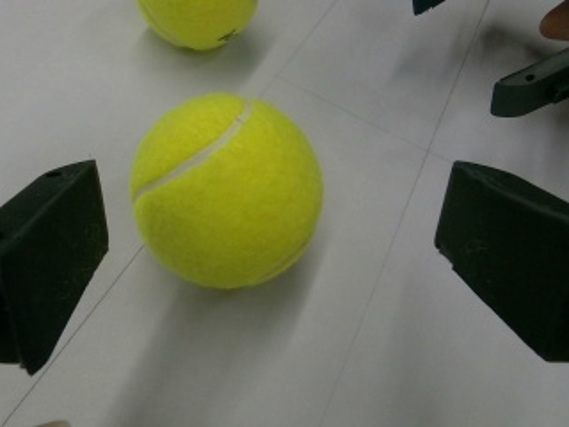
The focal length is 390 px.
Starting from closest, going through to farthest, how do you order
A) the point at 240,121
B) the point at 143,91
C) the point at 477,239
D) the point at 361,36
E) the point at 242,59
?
the point at 477,239
the point at 240,121
the point at 143,91
the point at 242,59
the point at 361,36

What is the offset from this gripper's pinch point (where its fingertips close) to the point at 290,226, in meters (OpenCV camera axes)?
(0.008, 0.009, 0.010)

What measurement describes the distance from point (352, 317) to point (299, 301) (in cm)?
2.2

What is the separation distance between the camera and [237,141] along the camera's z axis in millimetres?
110

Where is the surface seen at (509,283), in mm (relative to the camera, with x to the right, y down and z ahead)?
(44, 14, 80)

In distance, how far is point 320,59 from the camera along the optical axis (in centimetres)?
23.5

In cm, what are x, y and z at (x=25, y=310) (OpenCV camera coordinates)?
(-4.5, 1.7, 6.3)

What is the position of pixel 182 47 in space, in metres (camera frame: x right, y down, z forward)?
(-0.059, -0.096, 0.217)

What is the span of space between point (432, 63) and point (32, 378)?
0.269 meters

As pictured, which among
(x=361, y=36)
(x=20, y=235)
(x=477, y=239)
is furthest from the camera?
(x=361, y=36)

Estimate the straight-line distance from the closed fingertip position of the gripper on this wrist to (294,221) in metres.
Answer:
0.015

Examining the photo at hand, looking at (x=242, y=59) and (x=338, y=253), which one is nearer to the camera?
(x=338, y=253)

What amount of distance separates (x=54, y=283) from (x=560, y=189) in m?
0.244

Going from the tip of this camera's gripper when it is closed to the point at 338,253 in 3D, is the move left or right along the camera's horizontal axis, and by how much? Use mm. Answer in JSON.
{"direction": "right", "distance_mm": 29}

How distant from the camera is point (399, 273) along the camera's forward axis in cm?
17.4

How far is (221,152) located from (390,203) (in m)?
0.109

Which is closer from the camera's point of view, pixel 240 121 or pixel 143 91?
pixel 240 121

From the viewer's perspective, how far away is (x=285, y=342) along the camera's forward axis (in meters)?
0.148

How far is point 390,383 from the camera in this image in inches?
5.88

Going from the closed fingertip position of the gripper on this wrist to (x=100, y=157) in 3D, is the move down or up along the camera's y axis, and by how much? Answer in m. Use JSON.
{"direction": "up", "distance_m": 0.021}

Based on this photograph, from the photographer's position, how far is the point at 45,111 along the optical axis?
0.176m

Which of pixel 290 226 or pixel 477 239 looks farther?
pixel 290 226

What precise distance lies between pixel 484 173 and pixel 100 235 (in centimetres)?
9.0

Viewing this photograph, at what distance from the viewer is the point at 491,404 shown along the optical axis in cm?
15.4

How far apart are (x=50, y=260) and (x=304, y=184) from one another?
7.3 cm

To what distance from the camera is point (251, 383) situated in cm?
13.8

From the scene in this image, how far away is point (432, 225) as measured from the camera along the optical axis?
7.51 inches
